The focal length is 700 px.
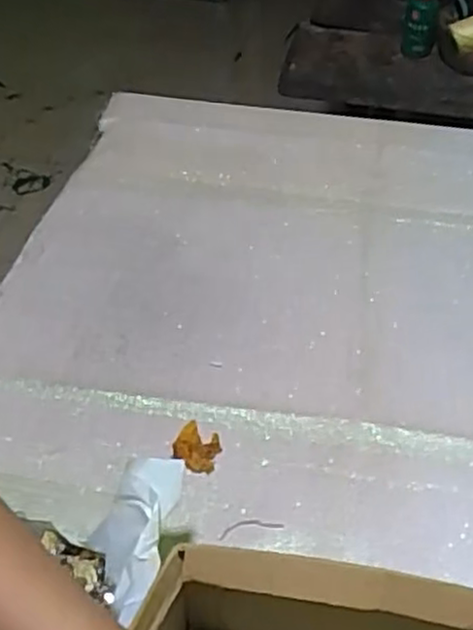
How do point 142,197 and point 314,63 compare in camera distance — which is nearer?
point 142,197

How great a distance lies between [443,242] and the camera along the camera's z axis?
67.1cm

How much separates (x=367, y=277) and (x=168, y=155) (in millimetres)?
285

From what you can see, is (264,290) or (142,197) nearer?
(264,290)

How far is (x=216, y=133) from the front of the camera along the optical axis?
799mm

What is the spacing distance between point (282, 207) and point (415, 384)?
253 mm

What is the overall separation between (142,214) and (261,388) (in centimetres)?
25.8

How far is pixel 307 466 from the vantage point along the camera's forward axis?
51.6cm

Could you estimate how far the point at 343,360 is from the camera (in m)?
0.576

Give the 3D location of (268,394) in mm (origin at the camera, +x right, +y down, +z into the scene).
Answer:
(26, 62, 559)

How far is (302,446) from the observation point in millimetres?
527

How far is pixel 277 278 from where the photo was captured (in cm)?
64.9

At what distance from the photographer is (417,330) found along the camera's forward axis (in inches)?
23.40

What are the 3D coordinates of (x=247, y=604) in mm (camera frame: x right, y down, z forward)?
(6, 148, 375)

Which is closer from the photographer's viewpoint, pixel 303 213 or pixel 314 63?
pixel 303 213

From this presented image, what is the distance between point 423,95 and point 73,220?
46.4 centimetres

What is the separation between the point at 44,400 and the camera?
1.847 feet

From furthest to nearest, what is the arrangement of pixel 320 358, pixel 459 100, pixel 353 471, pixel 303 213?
pixel 459 100 → pixel 303 213 → pixel 320 358 → pixel 353 471

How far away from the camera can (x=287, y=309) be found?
62.0 centimetres

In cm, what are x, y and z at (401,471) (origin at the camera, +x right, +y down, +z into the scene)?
(11.9, 11.2, 50.8)

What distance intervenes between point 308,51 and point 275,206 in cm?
31.8

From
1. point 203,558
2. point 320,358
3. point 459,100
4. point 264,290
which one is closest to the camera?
point 203,558

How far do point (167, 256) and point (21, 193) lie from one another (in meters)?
1.308
